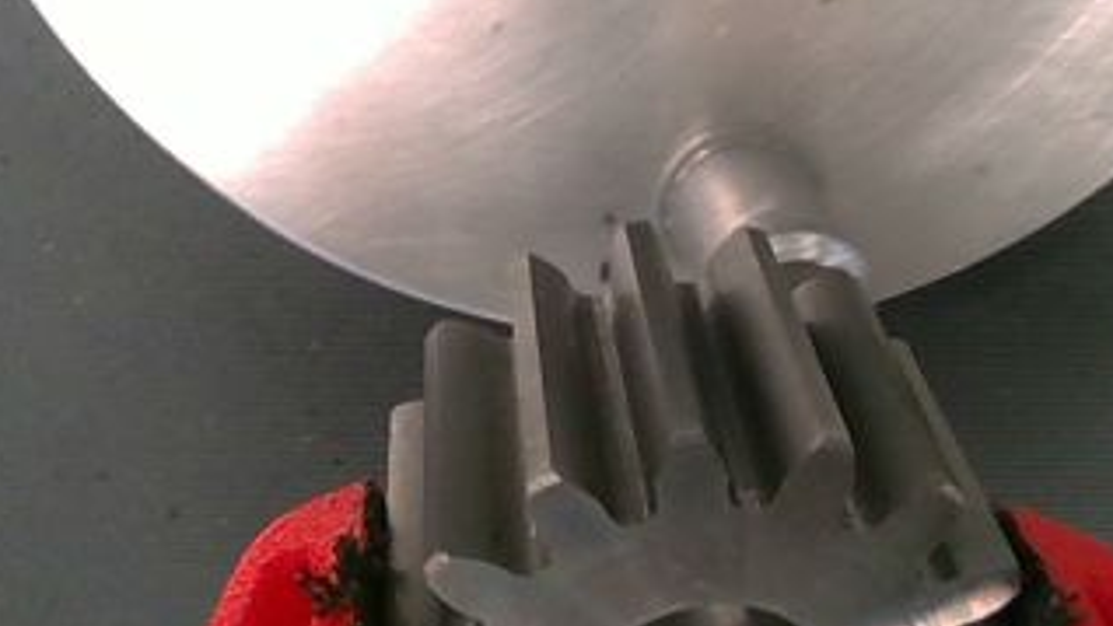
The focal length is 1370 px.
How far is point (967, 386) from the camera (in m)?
0.155
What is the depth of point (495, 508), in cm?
8.3
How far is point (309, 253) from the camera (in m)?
0.142
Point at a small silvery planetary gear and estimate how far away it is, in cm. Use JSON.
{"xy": [701, 554], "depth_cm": 8.1}
